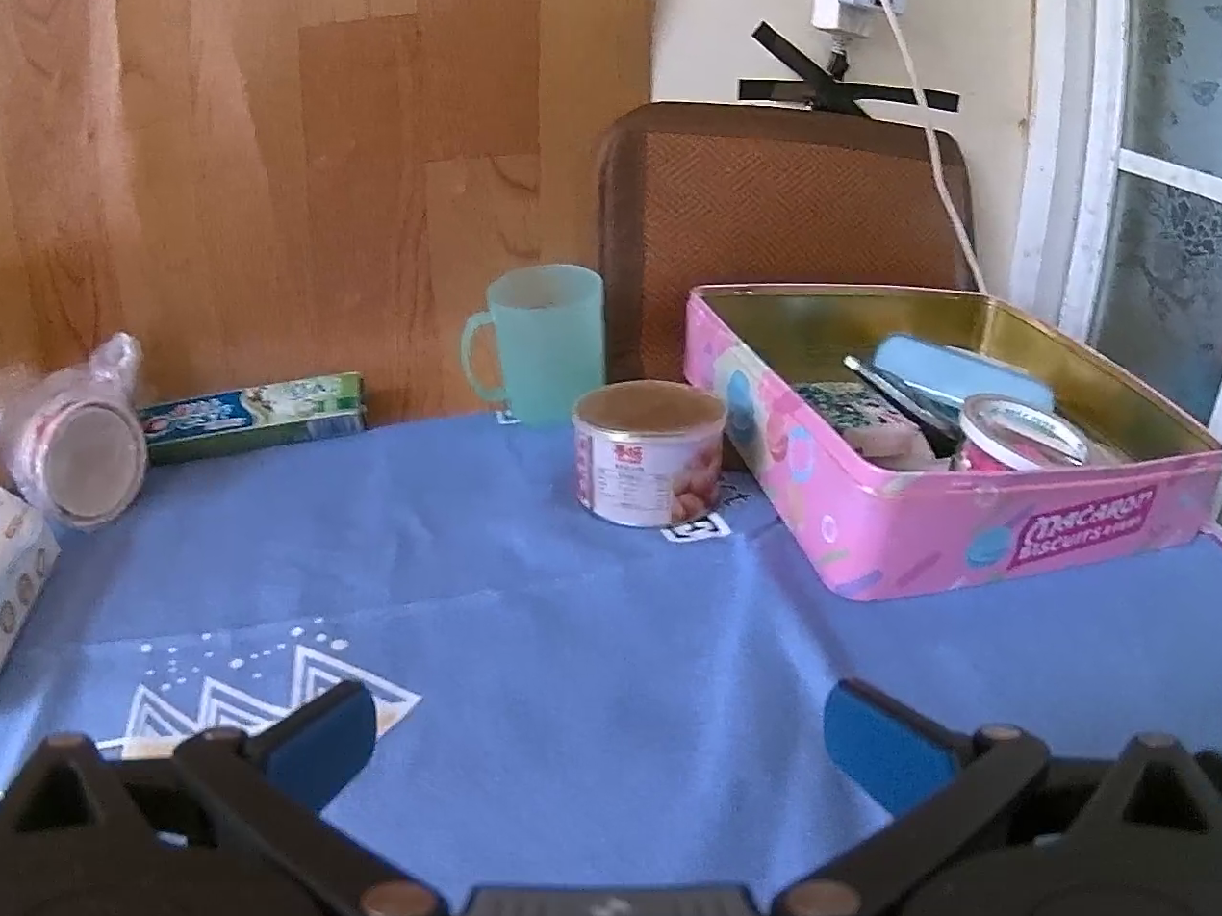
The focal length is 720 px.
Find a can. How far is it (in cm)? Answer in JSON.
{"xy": [650, 464], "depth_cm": 37.8}
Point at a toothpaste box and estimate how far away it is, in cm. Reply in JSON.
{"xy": [253, 416], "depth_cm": 48.8}
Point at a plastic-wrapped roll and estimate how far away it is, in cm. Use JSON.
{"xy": [88, 434], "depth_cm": 39.0}
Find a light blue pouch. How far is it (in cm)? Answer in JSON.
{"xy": [958, 368], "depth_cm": 47.8}
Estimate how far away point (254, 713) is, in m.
0.275
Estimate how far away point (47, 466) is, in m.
0.361
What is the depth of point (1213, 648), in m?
0.293
